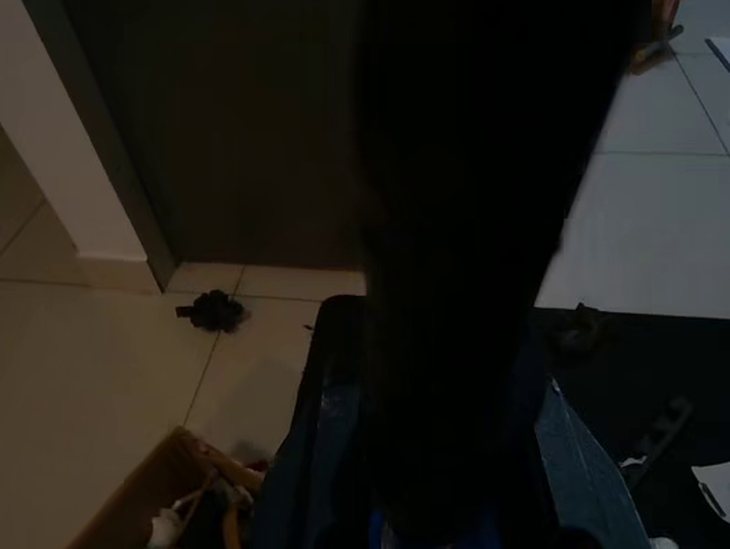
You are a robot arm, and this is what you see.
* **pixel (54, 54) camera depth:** 0.773 m
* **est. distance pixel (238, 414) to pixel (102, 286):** 0.425 m
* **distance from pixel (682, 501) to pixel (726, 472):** 0.077 m
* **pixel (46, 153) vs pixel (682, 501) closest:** Pixel (682, 501)
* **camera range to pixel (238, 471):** 0.671 m
